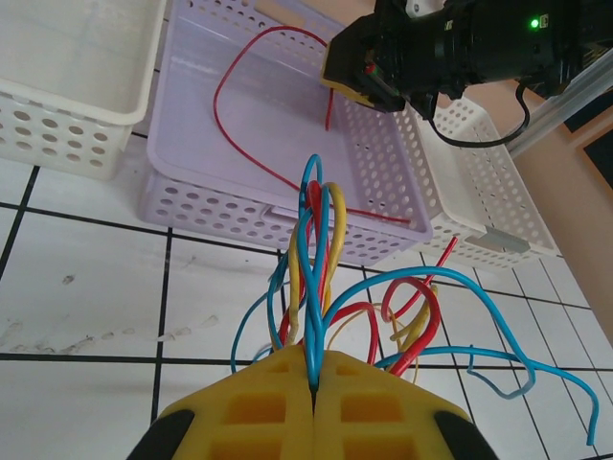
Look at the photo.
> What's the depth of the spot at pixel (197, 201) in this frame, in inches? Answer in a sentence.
Seen from the camera, the spot at pixel (197, 201) lies at a depth of 10.8 in.
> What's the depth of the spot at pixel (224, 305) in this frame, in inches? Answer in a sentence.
From where the picture was taken, the spot at pixel (224, 305) is about 11.7 in away.
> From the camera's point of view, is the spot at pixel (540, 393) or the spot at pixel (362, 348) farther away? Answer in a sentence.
Between the spot at pixel (362, 348) and the spot at pixel (540, 393), the object deeper in the scene is the spot at pixel (540, 393).
